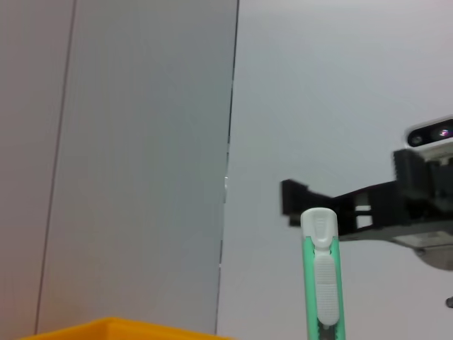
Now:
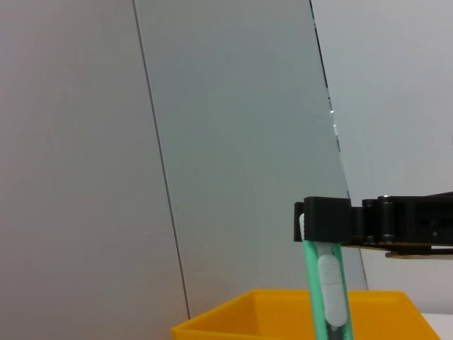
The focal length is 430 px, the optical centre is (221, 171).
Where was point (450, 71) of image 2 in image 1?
[332, 159]
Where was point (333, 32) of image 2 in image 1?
[247, 95]
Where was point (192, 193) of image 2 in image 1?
[76, 205]
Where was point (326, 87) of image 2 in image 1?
[228, 143]
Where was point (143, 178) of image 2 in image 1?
[29, 176]
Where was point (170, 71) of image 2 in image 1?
[90, 79]
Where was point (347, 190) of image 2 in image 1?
[221, 240]
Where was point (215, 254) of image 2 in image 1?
[82, 272]
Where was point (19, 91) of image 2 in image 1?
out of view
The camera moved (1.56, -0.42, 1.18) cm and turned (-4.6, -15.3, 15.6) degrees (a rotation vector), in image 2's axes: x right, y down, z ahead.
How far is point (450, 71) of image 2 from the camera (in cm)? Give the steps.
Match in image 1: (332, 159)
Lens distortion: small
With the camera's turn undone = (332, 159) rotated by (4.6, 15.3, -15.6) degrees = (453, 71)
Shift in x = 453 - 450 = 3 px, too small to triangulate
Depth by eye ≈ 66.2 cm
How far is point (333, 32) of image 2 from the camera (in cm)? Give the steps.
Match in image 1: (247, 95)
Lens distortion: small
With the camera's turn undone = (247, 95) rotated by (4.6, 15.3, -15.6) degrees = (339, 34)
Shift in x = 339 - 333 = 6 px, too small to triangulate
Depth by eye ≈ 77.5 cm
